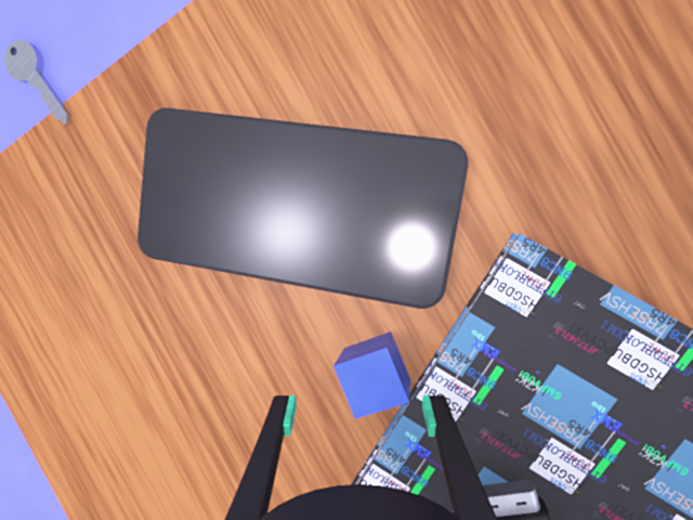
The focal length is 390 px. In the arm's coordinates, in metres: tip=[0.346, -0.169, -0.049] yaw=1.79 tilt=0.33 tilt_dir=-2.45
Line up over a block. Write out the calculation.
Block: at (373, 375)
Spot straight below the gripper: (361, 393)
Gap right in the picture ≈ 0.005 m
Gap up in the picture ≈ 0.008 m
Picture right, in the arm's axes = (cos(yaw), sin(yaw)) = (cos(1.79), sin(1.79)) = (-0.217, 0.976)
Picture up, in the arm's axes = (-sin(yaw), cos(yaw)) = (-0.976, -0.217)
Move = gap right × picture right + gap up × picture up = 0.005 × (-0.217, 0.976) + 0.008 × (-0.976, -0.217) = (-0.009, 0.003) m
Goal = tip + move = (0.346, -0.169) + (-0.009, 0.003) = (0.337, -0.166) m
Length of the move = √((-0.009)² + 0.003²) = 0.009 m
Lined up to begin with (within 0.02 m)? 0.009 < 0.02, so yes
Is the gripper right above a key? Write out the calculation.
Key: at (29, 72)
Spot straight below the gripper: (361, 393)
Gap right in the picture ≈ -0.164 m
Gap up in the picture ≈ 0.144 m
Picture right, in the arm's axes = (cos(yaw), sin(yaw)) = (cos(1.79), sin(1.79)) = (-0.217, 0.976)
Picture up, in the arm's axes = (-sin(yaw), cos(yaw)) = (-0.976, -0.217)
Move = gap right × picture right + gap up × picture up = -0.164 × (-0.217, 0.976) + 0.144 × (-0.976, -0.217) = (-0.105, -0.191) m
Goal = tip + move = (0.346, -0.169) + (-0.105, -0.191) = (0.241, -0.360) m
Length of the move = √((-0.105)² + (-0.191)²) = 0.218 m
Lined up (within 0.02 m)? 0.218 ≥ 0.02, so no
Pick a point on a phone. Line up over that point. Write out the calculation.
Phone: at (302, 204)
Spot straight below the gripper: (361, 393)
Gap right in the picture ≈ -0.026 m
Gap up in the picture ≈ 0.076 m
Picture right, in the arm's axes = (cos(yaw), sin(yaw)) = (cos(1.79), sin(1.79)) = (-0.217, 0.976)
Picture up, in the arm's axes = (-sin(yaw), cos(yaw)) = (-0.976, -0.217)
Move = gap right × picture right + gap up × picture up = -0.026 × (-0.217, 0.976) + 0.076 × (-0.976, -0.217) = (-0.069, -0.042) m
Goal = tip + move = (0.346, -0.169) + (-0.069, -0.042) = (0.277, -0.211) m
Length of the move = √((-0.069)² + (-0.042)²) = 0.081 m
Lined up to begin with (within 0.02 m)? 0.081 ≥ 0.02, so no
